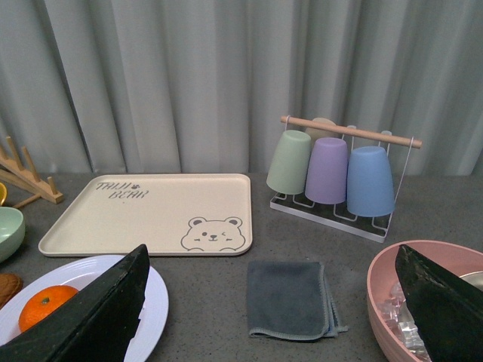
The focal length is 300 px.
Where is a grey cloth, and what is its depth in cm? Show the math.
Location: (290, 305)
Edges: (247, 300), (333, 301)
Size in the image = sqrt((333 - 247)^2 + (301 - 300)^2) = 86 px
True size ≈ 12.4 cm
Distance = focal length * true size / size in the image = 300 * 12.4 / 86 = 43.3 cm
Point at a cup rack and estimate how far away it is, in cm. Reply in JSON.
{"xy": [334, 216], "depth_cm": 59.8}
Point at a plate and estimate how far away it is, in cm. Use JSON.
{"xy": [76, 274], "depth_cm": 44.3}
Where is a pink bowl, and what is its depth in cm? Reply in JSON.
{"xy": [462, 260], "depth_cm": 39.1}
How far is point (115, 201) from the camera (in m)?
0.672
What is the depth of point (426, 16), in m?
0.628
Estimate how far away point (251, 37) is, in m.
0.643
